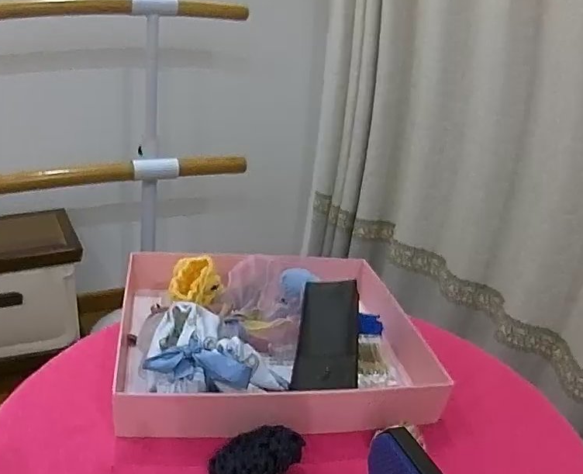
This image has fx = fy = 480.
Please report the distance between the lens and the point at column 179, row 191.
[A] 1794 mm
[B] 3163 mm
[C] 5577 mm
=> [A] 1794 mm
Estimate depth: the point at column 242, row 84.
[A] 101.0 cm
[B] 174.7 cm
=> [B] 174.7 cm
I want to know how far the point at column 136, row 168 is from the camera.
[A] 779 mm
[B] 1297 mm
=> [B] 1297 mm
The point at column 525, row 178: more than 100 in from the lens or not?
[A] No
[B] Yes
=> [A] No
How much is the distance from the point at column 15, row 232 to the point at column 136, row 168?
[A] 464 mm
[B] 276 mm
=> [A] 464 mm
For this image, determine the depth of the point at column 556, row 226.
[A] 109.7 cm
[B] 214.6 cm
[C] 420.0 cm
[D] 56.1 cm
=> [A] 109.7 cm
